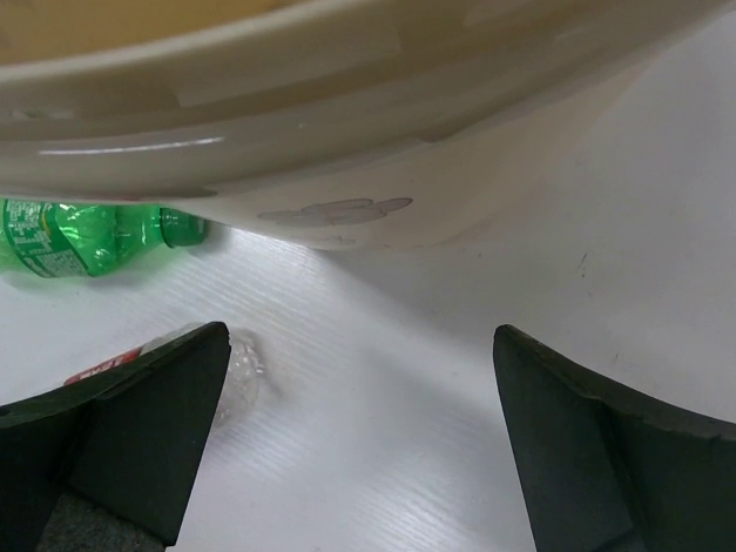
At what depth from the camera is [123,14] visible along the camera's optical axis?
196 millimetres

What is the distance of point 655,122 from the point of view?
256mm

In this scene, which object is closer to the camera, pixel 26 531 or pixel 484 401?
pixel 26 531

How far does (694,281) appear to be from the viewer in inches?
9.76

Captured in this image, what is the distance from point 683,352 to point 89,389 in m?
0.276

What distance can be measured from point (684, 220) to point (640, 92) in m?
0.077

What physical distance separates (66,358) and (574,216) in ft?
1.086

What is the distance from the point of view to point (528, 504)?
0.112 m

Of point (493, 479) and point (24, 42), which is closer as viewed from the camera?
point (24, 42)

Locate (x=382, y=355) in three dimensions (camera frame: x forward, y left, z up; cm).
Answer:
(27.2, -0.8, -4.7)

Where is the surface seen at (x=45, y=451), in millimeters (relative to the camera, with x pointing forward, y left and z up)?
(70, 49, -26)

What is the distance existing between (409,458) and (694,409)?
0.158 meters

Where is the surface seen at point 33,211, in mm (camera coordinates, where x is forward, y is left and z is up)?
(246, 179, 34)

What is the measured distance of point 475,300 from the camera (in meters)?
0.265

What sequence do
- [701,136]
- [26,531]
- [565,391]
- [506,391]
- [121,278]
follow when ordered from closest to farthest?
[26,531] < [565,391] < [506,391] < [701,136] < [121,278]

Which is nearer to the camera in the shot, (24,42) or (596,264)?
(24,42)

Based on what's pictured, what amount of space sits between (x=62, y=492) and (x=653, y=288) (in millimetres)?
274

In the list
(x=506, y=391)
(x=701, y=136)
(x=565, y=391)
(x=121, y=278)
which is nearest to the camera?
(x=565, y=391)

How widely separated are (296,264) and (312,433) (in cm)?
10.2

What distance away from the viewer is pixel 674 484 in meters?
0.058

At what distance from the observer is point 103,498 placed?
0.084m

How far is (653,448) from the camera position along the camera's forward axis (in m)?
0.062

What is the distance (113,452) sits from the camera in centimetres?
8.7
